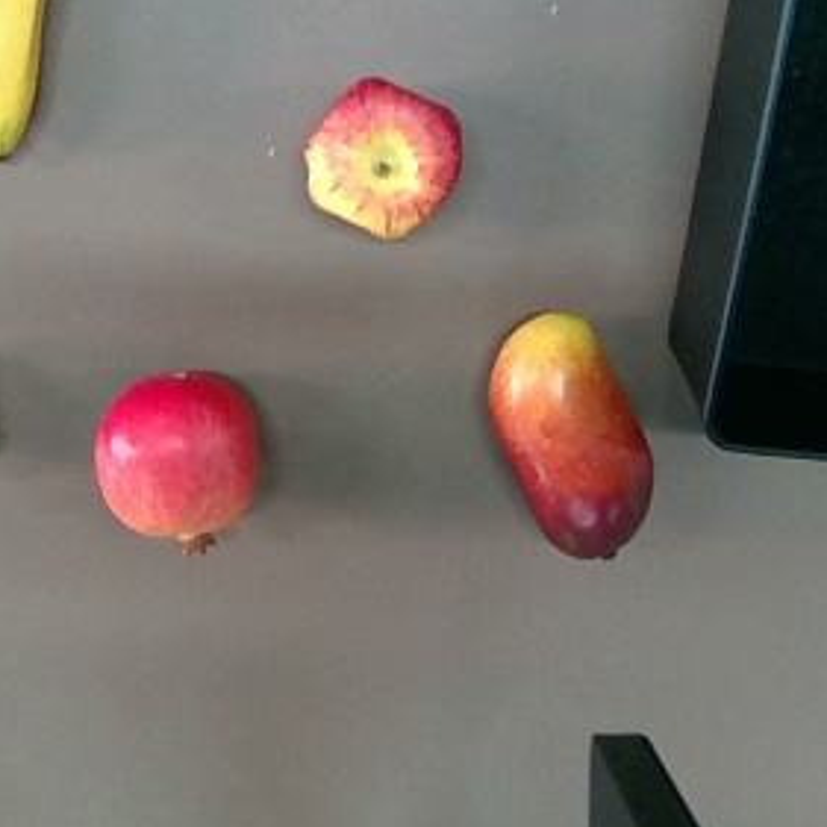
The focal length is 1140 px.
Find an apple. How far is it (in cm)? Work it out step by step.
Location: (387, 160)
Edges: (318, 127), (450, 193)
Span in the image = √((450 − 318)² + (193 − 127)²) = 148 px
True span ≈ 6.2 cm
Depth = focal length × true span ÷ span in the image = 1140 × 6.2 ÷ 148 = 47.8 cm
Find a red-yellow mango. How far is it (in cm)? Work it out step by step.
Location: (569, 434)
Edges: (516, 326), (624, 542)
Span in the image = √((624 − 516)² + (542 − 326)²) = 241 px
True span ≈ 11.3 cm
Depth = focal length × true span ÷ span in the image = 1140 × 11.3 ÷ 241 = 53.5 cm
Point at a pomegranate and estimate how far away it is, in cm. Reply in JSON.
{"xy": [178, 454], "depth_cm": 51.1}
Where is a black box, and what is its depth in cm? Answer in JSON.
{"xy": [743, 175], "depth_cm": 45.6}
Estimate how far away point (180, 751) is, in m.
0.624
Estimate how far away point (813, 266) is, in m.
0.542
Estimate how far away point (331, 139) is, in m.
0.477
